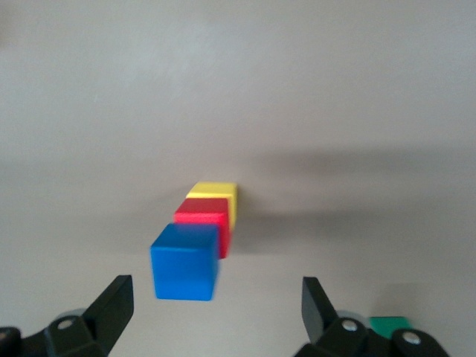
**Question:** The blue block at (184, 262): how far in front of the fingers, along the direction the hand points?
**Answer:** 0.052 m

**Question:** Gripper needs to go left or right to reach the blue block at (184, 262)?
**Answer:** left

